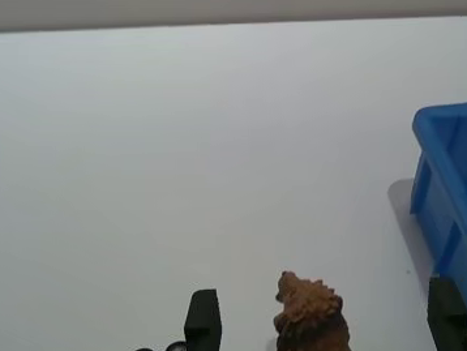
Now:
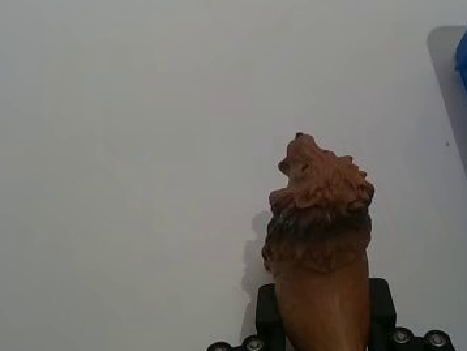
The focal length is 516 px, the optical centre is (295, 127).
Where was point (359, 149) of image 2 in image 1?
[338, 283]
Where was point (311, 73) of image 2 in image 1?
[298, 228]
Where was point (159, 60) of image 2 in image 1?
[184, 230]
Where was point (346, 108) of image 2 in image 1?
[326, 253]
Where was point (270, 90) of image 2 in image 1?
[267, 244]
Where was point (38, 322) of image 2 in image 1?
out of view
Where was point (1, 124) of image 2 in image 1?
[71, 289]
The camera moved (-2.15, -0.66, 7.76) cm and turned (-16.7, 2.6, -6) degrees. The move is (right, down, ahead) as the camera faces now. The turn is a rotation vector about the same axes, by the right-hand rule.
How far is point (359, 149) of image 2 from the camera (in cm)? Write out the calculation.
Same point in image 1: (338, 283)
Lens distortion: small
With the camera's turn undone = (338, 283) rotated by (16.7, -2.6, 6) degrees = (305, 130)
Disparity in x = 305 - 359 = -54 px
Pixels from centre = 305 - 295 = 10 px
Depth = (focal length * move right - pixels from centre * move ahead) / disparity = (516 * (-2.15) - 10 * 7.76) / (-54) = (-1109.4 - 77.6) / (-54) = -1187 / (-54) = 22.0 cm
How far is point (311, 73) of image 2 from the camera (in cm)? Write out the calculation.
Same point in image 1: (298, 228)
Lens distortion: small
With the camera's turn undone = (298, 228) rotated by (16.7, -2.6, 6) degrees = (272, 75)
Disparity in x = 272 - 311 = -39 px
Pixels from centre = 272 - 295 = -23 px
Depth = (focal length * move right - pixels from centre * move ahead) / disparity = (516 * (-2.15) - (-23) * 7.76) / (-39) = (-1109.4 - (-178.48)) / (-39) = -930.92 / (-39) = 23.9 cm
